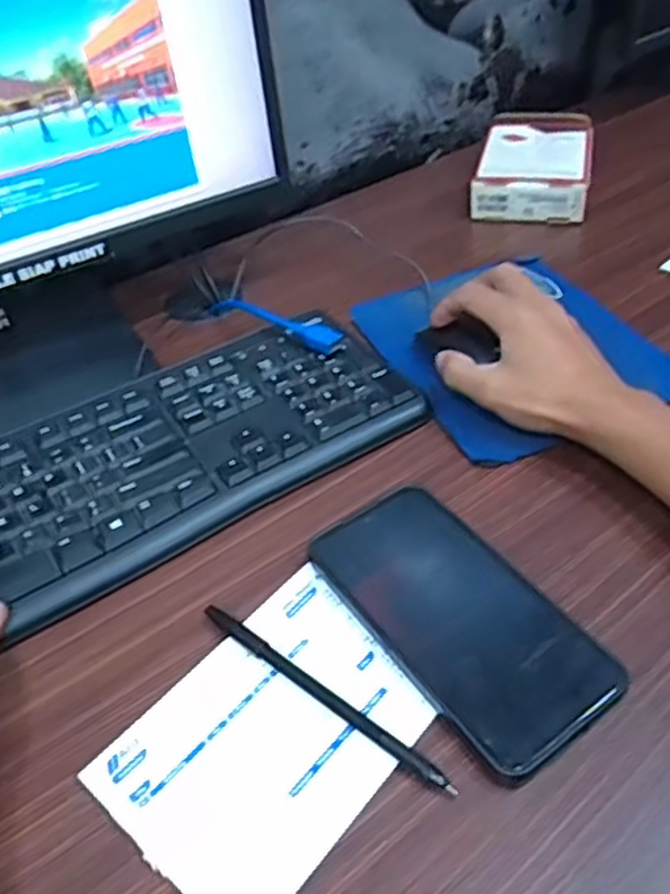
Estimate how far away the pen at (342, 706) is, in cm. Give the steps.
Edge pixels: (206, 607), (457, 795)
Physical span across the line of sight ≈ 14.7 cm
Span in pixels = √((457 − 206)² + (795 − 607)²) = 314 px
Focal length ≈ 740 px
Distance = focal length × physical span ÷ span in pixels = 740 × 14.7 ÷ 314 = 34.6 cm
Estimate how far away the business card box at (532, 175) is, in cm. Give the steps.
Edge pixels: (471, 180), (590, 180)
Physical span across the line of sight ≈ 11.7 cm
Span in pixels = 590 − 471 = 119 px
Distance = focal length × physical span ÷ span in pixels = 740 × 11.7 ÷ 119 = 72.8 cm
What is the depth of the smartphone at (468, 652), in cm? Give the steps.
Edge pixels: (363, 508), (573, 739)
Physical span across the line of sight ≈ 15.7 cm
Span in pixels = √((573 − 363)² + (739 − 508)²) = 312 px
Distance = focal length × physical span ÷ span in pixels = 740 × 15.7 ÷ 312 = 37.2 cm
